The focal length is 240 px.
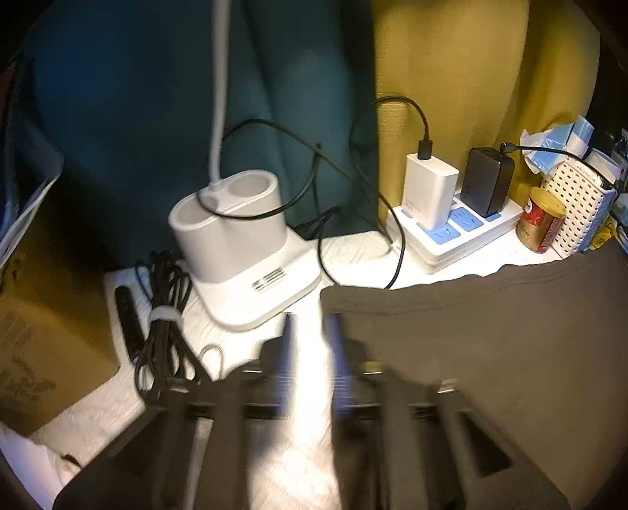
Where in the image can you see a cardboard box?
(43,345)

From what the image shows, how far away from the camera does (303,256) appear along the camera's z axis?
205mm

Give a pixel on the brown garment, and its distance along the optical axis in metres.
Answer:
(490, 353), 0.124 metres

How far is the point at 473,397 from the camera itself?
0.107m

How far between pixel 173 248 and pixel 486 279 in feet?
0.928

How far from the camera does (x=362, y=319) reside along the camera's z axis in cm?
16.1

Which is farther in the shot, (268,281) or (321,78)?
(268,281)

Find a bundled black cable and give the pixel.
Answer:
(161,329)

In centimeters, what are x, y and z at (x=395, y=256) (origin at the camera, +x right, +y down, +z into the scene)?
(7.7, -0.3, 21.2)

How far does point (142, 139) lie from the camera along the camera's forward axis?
4.86 inches

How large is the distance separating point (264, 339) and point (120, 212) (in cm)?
16.5

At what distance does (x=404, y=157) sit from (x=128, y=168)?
22.6cm

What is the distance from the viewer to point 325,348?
6.19 inches

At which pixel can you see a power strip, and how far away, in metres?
(455,231), 0.192 metres

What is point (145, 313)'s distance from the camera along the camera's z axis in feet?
0.569

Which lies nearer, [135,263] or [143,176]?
[143,176]

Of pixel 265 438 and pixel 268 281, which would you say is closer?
pixel 265 438

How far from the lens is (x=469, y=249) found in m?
0.197

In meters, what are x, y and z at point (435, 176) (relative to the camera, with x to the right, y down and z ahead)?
(0.097, -0.065, 0.164)

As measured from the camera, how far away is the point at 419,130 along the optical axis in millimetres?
166

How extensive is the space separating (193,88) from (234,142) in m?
0.053

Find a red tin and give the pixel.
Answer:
(541, 223)
